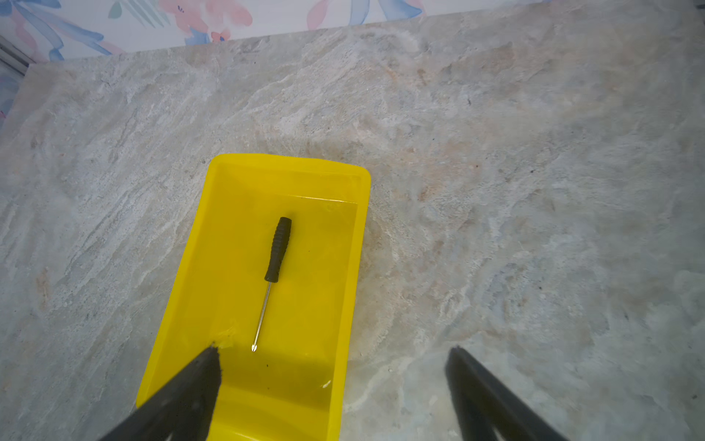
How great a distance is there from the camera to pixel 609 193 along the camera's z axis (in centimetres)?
28.7

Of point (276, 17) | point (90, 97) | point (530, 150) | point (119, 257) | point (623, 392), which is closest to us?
point (623, 392)

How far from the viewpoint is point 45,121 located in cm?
43.8

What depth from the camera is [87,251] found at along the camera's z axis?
13.90 inches

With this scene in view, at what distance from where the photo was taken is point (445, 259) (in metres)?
0.289

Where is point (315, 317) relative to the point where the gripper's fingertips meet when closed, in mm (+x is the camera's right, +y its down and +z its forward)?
(-24, 55, 192)

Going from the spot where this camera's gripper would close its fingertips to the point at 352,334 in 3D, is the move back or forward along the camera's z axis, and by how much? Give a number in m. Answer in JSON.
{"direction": "forward", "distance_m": 0.185}

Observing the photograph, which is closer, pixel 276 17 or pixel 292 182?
pixel 292 182

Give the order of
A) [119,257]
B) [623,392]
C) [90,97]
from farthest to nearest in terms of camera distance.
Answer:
[90,97]
[119,257]
[623,392]

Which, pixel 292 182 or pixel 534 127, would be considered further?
pixel 534 127

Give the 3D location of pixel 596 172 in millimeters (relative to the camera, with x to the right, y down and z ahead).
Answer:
(310, -53, 295)

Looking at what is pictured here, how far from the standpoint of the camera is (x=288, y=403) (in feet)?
0.863

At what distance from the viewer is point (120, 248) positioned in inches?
13.68

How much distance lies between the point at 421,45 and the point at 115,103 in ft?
1.697

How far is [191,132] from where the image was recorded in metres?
0.388

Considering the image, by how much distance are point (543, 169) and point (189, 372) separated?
38.9cm

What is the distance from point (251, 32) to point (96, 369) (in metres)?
0.513

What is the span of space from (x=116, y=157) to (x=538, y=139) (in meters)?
0.613

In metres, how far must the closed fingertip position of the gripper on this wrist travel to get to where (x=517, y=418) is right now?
0.057

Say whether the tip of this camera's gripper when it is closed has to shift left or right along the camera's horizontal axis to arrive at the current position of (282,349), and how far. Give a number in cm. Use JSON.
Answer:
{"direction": "left", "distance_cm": 6.0}

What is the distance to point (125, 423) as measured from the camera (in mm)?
65

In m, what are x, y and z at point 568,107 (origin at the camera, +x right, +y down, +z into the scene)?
(0.301, -0.135, 0.320)

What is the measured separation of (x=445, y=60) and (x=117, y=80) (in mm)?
559

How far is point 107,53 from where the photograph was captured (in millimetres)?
468

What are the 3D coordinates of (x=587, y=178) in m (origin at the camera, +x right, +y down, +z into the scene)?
(0.299, -0.046, 0.294)

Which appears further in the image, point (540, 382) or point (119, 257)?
point (119, 257)

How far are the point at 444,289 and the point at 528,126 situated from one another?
22.9cm
